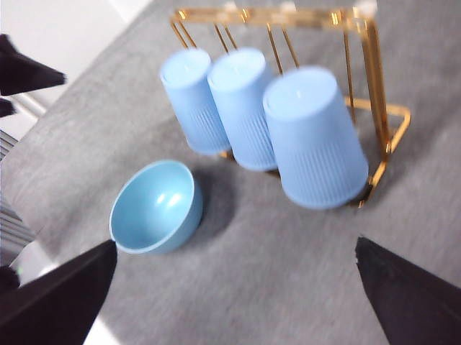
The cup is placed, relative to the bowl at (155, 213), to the right in this shot.
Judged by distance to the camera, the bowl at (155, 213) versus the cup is farther.
